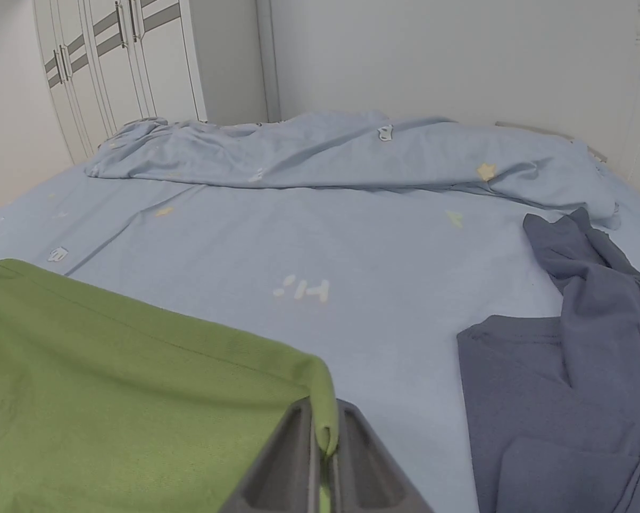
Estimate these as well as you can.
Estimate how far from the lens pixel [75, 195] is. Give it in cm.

56.2 cm

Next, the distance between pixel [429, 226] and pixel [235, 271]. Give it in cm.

23.6 cm

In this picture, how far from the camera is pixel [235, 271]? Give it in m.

0.277 m

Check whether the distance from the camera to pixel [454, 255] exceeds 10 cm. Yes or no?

yes

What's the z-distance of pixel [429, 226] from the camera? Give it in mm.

331 mm

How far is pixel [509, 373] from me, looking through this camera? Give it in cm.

16.0 cm

